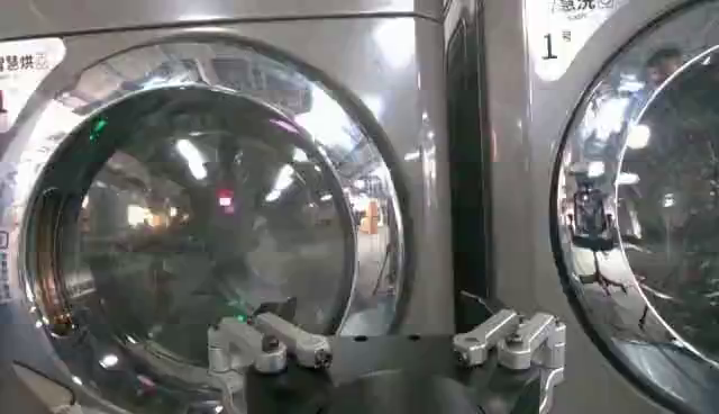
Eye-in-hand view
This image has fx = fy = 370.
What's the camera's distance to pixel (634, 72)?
0.457m
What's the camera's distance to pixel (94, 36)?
0.511m
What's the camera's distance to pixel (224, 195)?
0.530m
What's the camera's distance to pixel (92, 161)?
0.519m
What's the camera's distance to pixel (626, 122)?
0.456m
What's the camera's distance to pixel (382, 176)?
0.492m
